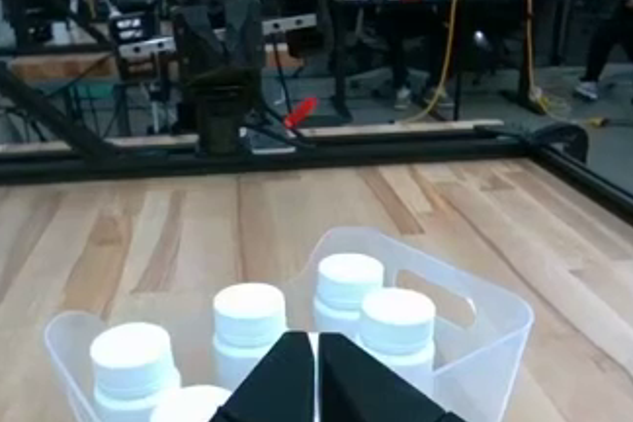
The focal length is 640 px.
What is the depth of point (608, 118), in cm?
406.3
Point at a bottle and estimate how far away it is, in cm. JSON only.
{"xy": [350, 272], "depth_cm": 33.4}
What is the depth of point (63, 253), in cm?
56.6
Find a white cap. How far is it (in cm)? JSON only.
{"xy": [251, 303], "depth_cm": 31.7}
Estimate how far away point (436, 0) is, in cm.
363.3
